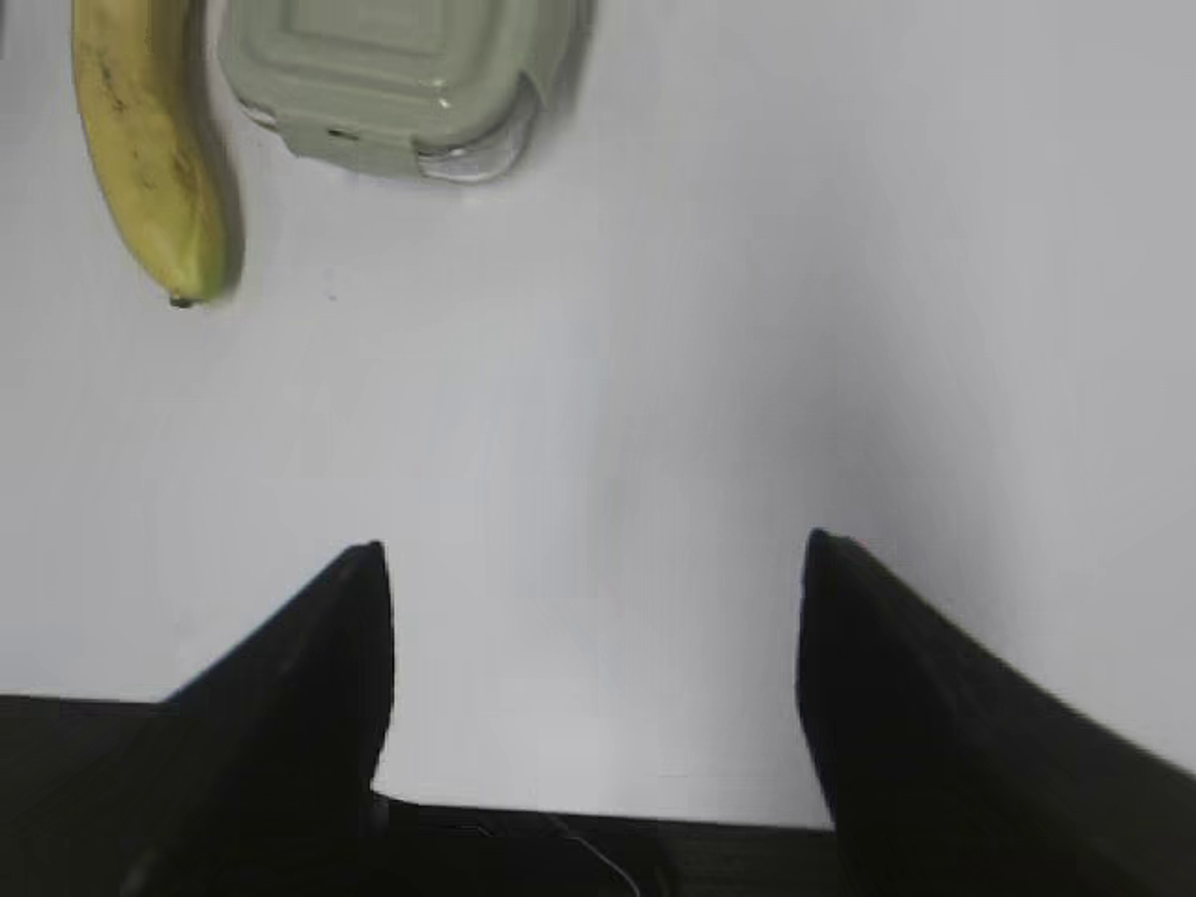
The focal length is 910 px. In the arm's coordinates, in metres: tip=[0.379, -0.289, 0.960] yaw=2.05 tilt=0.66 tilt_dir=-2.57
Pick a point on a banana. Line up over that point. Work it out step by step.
Banana: at (150, 150)
Where the gripper would land: (625, 619)
Offset right in the image: about -0.159 m
Offset up in the image: about 0.159 m
Image right, in the arm's axes = (cos(yaw), sin(yaw)) = (cos(2.05), sin(2.05)) = (-0.461, 0.887)
Image up, in the arm's axes = (-sin(yaw), cos(yaw)) = (-0.887, -0.461)
Move = offset right * image right + offset up * image up = -0.159 * (-0.461, 0.887) + 0.159 * (-0.887, -0.461) = (-0.068, -0.214) m
Target = tip + move = (0.379, -0.289) + (-0.068, -0.214) = (0.311, -0.503) m
Length of the move = sqrt((-0.068)^2 + (-0.214)^2) = 0.225 m
Lined up before the move (within 0.02 m)? 0.225 >= 0.02, so no
